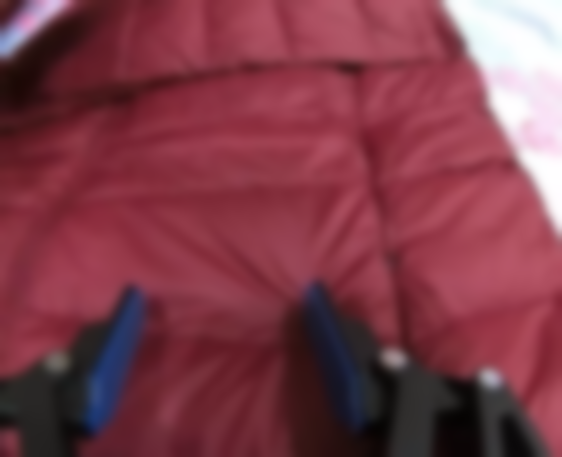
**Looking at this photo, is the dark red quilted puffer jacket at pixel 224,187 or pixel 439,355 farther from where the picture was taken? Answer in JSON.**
{"estimate": "dark red quilted puffer jacket at pixel 224,187"}

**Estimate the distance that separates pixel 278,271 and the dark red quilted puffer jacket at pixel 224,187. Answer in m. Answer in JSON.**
{"estimate_m": 0.050}

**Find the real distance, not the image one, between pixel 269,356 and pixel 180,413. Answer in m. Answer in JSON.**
{"estimate_m": 0.033}

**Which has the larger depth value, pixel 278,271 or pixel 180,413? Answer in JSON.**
{"estimate": "pixel 278,271"}

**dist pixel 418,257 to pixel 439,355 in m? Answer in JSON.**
{"estimate_m": 0.037}

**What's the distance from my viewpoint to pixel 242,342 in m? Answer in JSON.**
{"estimate_m": 0.109}

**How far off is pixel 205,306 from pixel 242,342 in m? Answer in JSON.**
{"estimate_m": 0.019}

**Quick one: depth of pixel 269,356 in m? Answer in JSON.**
{"estimate_m": 0.105}

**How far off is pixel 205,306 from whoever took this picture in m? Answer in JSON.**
{"estimate_m": 0.118}

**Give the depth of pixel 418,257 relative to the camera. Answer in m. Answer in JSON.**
{"estimate_m": 0.121}

